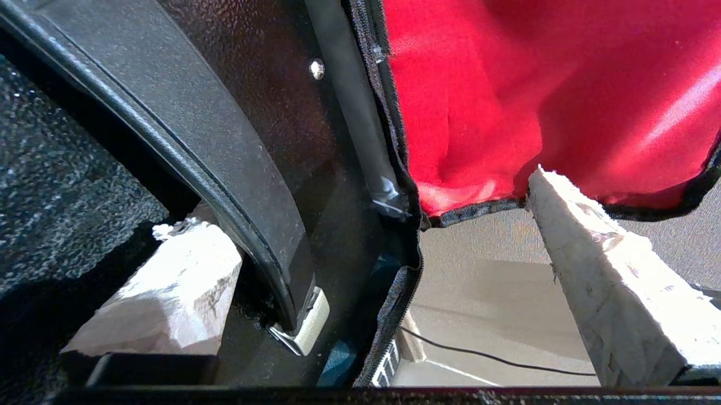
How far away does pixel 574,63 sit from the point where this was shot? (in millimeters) 187 millimeters
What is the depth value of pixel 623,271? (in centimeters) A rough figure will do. 8 centimeters
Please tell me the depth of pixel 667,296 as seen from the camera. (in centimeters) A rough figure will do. 7 centimeters
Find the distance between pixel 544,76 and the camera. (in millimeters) 197 millimeters
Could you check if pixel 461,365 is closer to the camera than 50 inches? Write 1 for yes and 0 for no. 1
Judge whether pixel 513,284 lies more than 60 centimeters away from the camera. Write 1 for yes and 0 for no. 0
